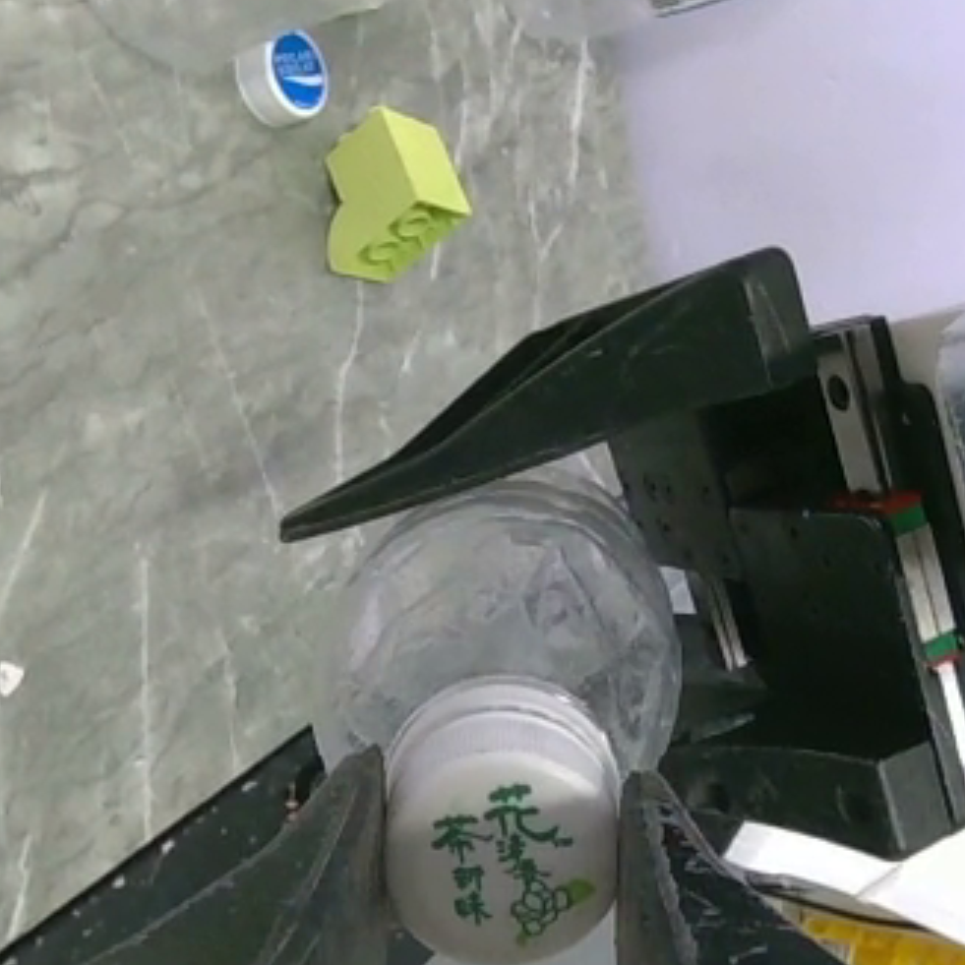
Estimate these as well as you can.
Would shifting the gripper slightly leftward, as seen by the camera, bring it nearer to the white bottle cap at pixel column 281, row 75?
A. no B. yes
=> B
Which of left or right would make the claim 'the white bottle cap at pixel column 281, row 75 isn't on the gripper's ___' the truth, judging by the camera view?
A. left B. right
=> B
